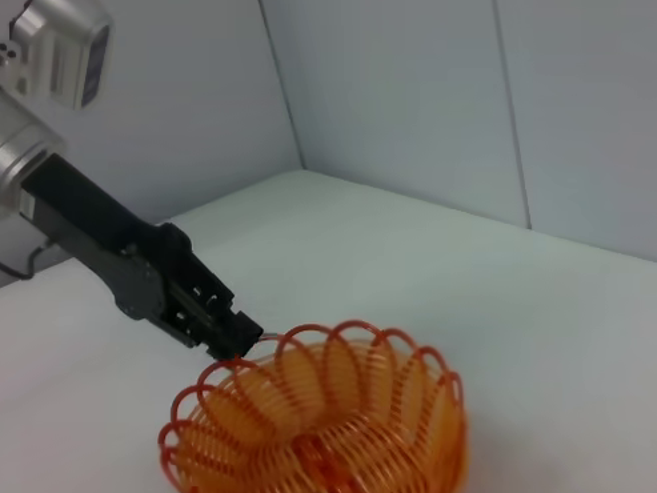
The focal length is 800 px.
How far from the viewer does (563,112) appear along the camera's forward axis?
1.759 feet

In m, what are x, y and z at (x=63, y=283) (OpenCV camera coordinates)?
(-0.250, 0.034, 0.783)

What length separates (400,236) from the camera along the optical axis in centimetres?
67.4

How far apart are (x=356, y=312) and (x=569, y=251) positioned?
0.16 meters

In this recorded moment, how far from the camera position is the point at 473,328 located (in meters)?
0.51

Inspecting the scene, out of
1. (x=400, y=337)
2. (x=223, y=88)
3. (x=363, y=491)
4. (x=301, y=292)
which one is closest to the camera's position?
(x=363, y=491)

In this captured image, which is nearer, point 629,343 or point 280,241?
point 629,343

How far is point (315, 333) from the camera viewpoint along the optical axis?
549mm

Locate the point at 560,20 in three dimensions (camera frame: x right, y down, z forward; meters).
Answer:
(0.147, -0.143, 0.504)

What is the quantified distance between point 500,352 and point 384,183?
0.35 m

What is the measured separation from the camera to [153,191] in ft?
2.89

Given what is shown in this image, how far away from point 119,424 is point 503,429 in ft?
0.80

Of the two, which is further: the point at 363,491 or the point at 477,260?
the point at 477,260

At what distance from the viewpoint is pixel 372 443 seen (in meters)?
0.41

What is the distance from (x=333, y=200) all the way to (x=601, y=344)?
395mm

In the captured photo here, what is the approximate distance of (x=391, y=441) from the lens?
410 mm

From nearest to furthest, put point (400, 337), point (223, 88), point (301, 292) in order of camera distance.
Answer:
point (400, 337) → point (301, 292) → point (223, 88)

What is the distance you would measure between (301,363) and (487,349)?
4.39 inches

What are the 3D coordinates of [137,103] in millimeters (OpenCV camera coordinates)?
(-197, -149, 848)

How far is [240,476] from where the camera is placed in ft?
1.35

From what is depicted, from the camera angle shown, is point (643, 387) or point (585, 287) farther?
point (585, 287)

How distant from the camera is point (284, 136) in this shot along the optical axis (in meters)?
0.94

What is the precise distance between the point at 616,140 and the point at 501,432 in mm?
212
